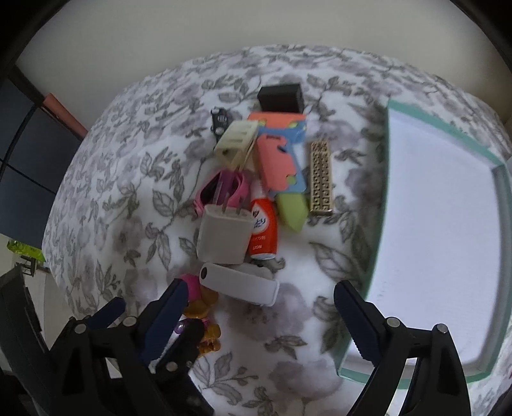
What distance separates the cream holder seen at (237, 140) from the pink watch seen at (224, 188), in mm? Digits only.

48

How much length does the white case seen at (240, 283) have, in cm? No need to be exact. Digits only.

6

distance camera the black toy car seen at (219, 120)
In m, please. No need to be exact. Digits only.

0.21

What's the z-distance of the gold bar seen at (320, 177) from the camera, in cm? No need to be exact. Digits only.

18

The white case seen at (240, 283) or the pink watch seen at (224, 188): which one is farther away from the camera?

pink watch

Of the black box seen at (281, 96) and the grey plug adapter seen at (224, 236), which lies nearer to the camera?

grey plug adapter

